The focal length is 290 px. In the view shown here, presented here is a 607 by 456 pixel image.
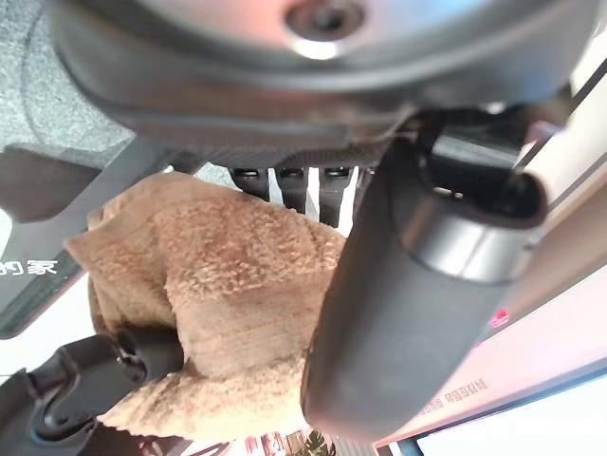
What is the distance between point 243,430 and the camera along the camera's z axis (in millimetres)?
158

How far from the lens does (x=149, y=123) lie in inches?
2.22

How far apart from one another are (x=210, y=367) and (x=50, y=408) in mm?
73

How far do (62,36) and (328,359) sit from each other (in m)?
0.091

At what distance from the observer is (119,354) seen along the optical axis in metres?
0.157

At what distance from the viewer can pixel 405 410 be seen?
8.4 centimetres

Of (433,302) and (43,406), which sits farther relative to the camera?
(43,406)

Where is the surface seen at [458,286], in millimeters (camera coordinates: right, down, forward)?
(28, 8, 57)

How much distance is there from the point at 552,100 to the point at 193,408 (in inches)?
7.57

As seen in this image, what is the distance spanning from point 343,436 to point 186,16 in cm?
11.8

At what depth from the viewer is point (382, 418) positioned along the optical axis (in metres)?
0.088

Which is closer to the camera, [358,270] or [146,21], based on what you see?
[146,21]

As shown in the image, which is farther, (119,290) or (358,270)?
(119,290)

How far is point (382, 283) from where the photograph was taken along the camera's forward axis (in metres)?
0.064

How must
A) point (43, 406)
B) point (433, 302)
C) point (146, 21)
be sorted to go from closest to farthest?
point (146, 21)
point (433, 302)
point (43, 406)

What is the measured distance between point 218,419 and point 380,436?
100 mm

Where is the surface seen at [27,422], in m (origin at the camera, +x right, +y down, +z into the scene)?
(-0.134, 0.083, 0.132)

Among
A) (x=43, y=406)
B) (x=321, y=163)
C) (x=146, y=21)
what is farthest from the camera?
(x=43, y=406)

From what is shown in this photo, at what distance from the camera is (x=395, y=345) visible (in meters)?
0.070

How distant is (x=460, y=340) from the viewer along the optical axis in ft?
0.219

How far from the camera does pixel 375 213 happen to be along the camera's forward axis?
0.210 ft

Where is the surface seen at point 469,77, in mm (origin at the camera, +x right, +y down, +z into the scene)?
(23, -25, 43)

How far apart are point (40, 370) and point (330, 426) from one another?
146 mm
